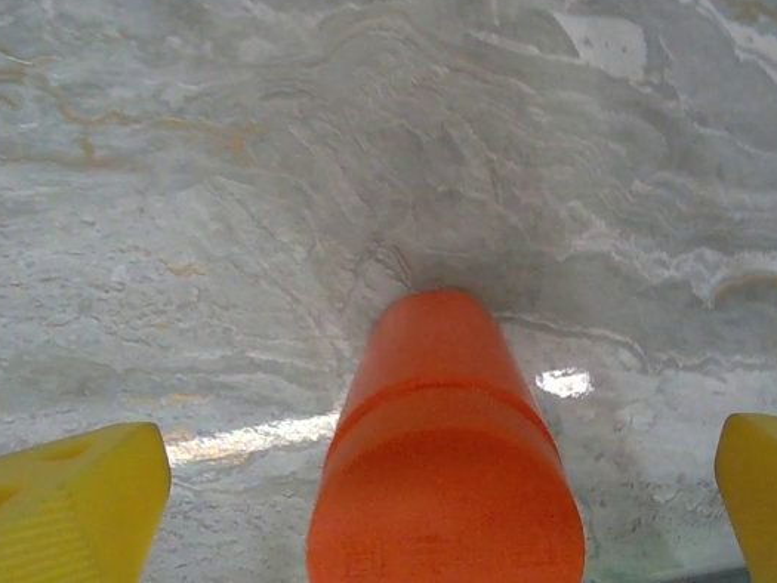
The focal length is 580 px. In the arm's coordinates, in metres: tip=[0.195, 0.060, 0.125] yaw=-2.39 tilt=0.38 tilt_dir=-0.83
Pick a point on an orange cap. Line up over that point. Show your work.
Orange cap: pixel (443, 487)
Spot straight below the gripper: (442, 414)
Offset right in the picture: about 0.000 m
Offset up in the picture: about -0.011 m
Picture right, in the arm's axes = (cos(yaw), sin(yaw)) = (cos(-2.39), sin(-2.39)) = (-0.731, -0.683)
Picture up, in the arm's axes = (-sin(yaw), cos(yaw)) = (0.683, -0.731)
Move = offset right * picture right + offset up * picture up = 0.000 * (-0.731, -0.683) + (-0.011) * (0.683, -0.731) = (-0.008, 0.008) m
New position = tip + move = (0.195, 0.060) + (-0.008, 0.008) = (0.187, 0.068) m
Distance to move = sqrt((-0.008)^2 + 0.008^2) = 0.011 m
Lined up already (within 0.02 m)? 0.011 < 0.02, so yes
